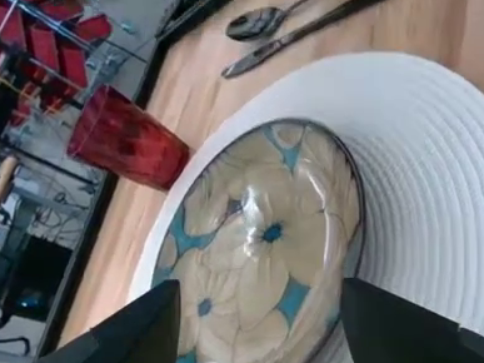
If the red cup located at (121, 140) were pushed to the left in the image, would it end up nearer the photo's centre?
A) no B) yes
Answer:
A
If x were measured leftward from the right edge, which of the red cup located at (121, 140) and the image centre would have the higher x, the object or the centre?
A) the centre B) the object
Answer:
B
